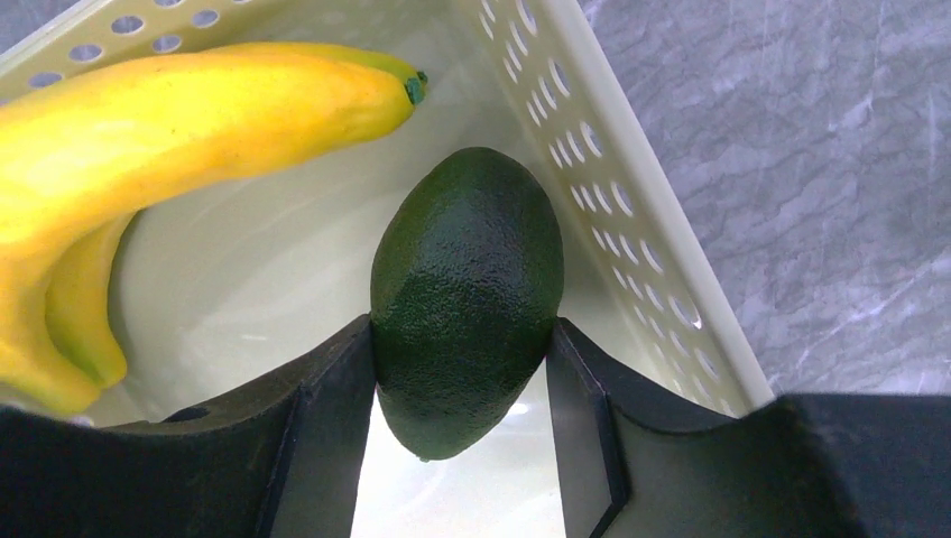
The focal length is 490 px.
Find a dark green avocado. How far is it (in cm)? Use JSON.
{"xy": [467, 280], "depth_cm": 12.4}
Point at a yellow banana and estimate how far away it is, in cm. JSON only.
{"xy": [153, 128], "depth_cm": 11.0}
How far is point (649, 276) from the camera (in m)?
0.122
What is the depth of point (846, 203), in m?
0.177
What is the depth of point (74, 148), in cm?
10.9
